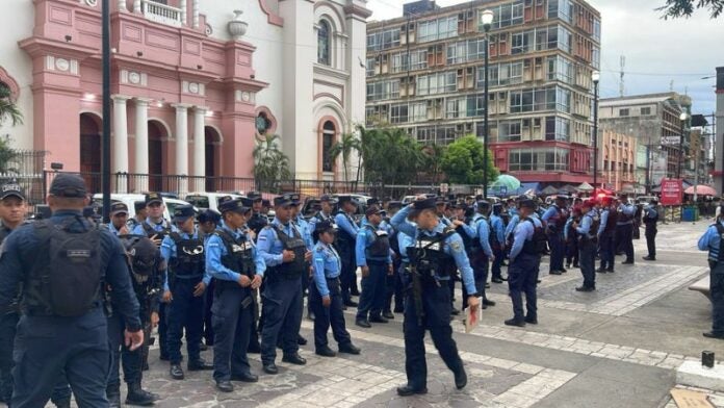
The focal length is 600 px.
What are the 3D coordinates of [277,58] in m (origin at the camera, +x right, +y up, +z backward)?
(-4.28, 7.33, -30.50)

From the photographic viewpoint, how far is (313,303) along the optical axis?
732cm

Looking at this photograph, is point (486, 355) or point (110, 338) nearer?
point (110, 338)

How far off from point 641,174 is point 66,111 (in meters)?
73.7

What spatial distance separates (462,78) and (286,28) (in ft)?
104

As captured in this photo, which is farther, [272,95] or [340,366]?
[272,95]

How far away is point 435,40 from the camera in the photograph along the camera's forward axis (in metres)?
61.0

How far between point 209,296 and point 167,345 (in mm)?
815

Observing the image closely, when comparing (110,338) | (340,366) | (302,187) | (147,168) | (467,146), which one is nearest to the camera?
(110,338)

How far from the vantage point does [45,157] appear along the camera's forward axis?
20.4 m

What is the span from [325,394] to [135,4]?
2178 centimetres

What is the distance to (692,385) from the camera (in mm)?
6258

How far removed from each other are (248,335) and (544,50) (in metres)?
53.0

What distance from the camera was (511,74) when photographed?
2226 inches

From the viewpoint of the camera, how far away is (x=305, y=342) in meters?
7.87

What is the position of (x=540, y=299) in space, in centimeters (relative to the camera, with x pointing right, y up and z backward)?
(333, -178, -1127)

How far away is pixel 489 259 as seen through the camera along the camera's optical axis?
1016 centimetres

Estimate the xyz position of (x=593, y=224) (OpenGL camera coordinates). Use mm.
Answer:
(4592, -402, -11977)

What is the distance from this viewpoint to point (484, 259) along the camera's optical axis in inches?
404

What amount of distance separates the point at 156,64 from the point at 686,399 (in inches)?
868

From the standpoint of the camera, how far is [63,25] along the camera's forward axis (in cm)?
2091

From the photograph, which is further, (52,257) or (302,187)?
(302,187)

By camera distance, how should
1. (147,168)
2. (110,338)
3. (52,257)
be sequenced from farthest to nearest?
(147,168) > (110,338) > (52,257)
